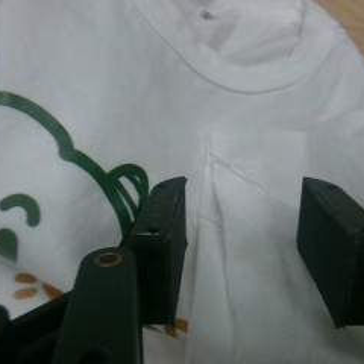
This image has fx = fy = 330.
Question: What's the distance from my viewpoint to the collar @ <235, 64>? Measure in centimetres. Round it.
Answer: 14 cm

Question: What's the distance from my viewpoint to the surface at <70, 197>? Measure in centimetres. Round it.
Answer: 9 cm

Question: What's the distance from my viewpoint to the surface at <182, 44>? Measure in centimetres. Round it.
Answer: 14 cm

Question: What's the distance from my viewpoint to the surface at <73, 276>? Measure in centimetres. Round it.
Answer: 8 cm

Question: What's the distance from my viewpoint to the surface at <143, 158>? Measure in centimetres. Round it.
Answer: 10 cm

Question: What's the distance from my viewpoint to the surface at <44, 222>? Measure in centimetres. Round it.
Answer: 9 cm

